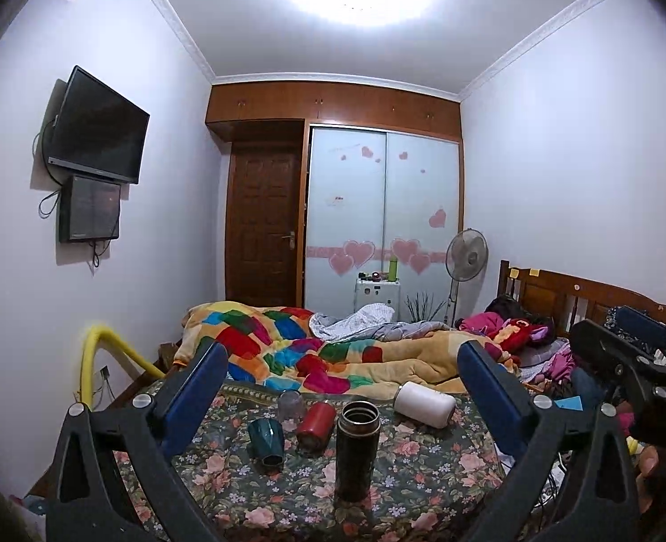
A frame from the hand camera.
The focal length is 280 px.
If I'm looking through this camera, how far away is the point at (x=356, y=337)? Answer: 1.2 metres
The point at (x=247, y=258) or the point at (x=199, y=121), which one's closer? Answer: The point at (x=199, y=121)
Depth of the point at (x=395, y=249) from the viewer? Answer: 2.5 metres
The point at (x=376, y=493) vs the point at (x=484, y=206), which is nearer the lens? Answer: The point at (x=376, y=493)
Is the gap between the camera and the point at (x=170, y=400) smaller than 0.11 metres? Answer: Yes
